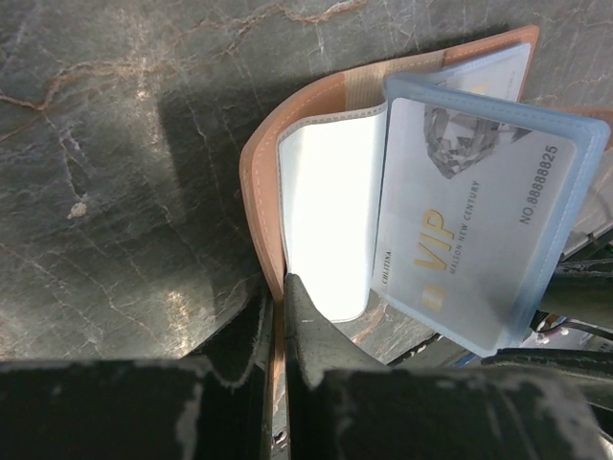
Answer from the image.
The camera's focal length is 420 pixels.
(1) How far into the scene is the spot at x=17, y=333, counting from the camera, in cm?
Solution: ~10.5cm.
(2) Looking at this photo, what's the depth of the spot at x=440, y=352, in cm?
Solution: ~31.6cm.
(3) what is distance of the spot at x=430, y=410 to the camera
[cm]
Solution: ~3.2cm.
